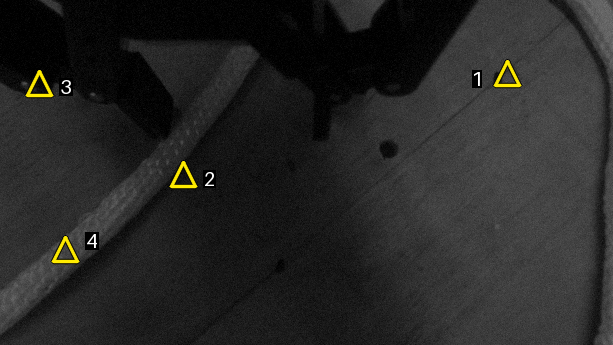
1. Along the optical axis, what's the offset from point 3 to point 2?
5.7 centimetres
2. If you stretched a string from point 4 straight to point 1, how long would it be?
23.2 centimetres
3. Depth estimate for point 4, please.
15.7 centimetres
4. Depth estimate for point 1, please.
18.5 centimetres
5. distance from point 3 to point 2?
6.9 centimetres
